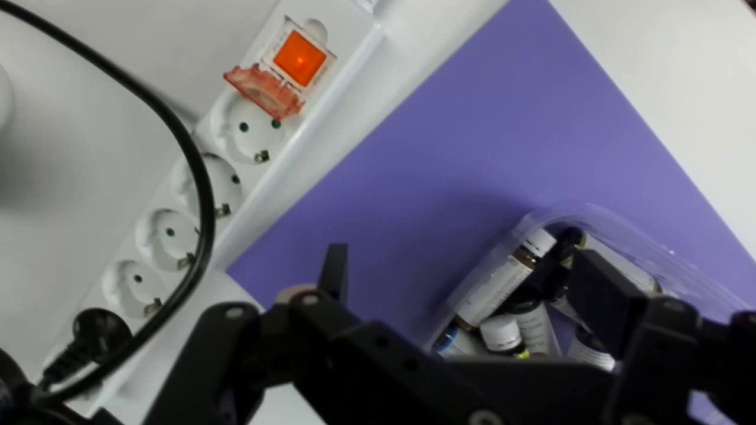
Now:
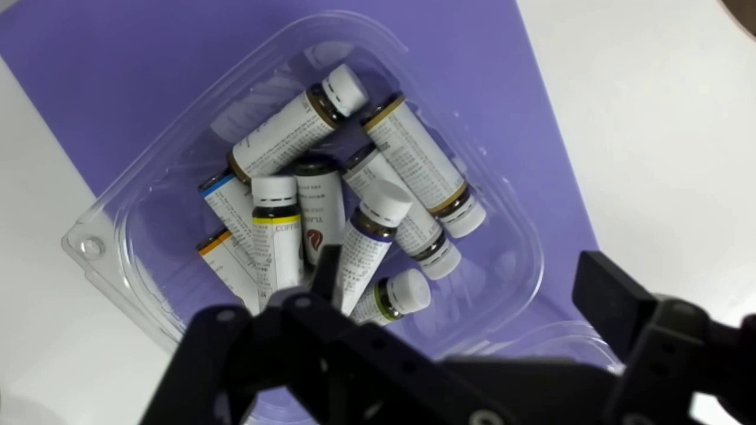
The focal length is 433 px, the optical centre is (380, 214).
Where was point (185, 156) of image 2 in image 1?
[397, 317]
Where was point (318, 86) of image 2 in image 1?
[520, 245]
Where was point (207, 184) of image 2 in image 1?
[440, 340]
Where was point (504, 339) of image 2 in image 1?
hidden
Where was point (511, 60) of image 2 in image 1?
[659, 172]
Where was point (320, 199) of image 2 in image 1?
[539, 327]
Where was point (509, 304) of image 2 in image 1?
hidden
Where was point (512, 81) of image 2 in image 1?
[664, 187]
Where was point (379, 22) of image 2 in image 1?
[541, 175]
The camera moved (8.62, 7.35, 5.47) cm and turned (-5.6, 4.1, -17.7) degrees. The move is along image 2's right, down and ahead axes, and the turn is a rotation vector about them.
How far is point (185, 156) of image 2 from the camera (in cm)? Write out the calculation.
In image 1: (397, 317)
Lens distortion: small
Without the rotation = (397, 317) rotated by (5.6, -4.1, 17.7) degrees = (341, 270)
Shift in x = 341 - 185 = 156 px
Pixels from centre = 341 - 380 = -39 px
Depth = (focal length * move right - pixels from centre * move ahead) / shift = (433 * 8.62 - (-39) * 5.47) / 156 = (3732.46 - (-213.33)) / 156 = 3945.79 / 156 = 25.3 cm
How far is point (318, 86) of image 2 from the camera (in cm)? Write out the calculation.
In image 1: (520, 245)
Lens distortion: small
Without the rotation = (520, 245) rotated by (5.6, -4.1, 17.7) degrees = (477, 238)
Shift in x = 477 - 318 = 159 px
Pixels from centre = 477 - 380 = 97 px
Depth = (focal length * move right - pixels from centre * move ahead) / shift = (433 * 8.62 - 97 * 5.47) / 159 = (3732.46 - 530.59) / 159 = 3201.87 / 159 = 20.1 cm
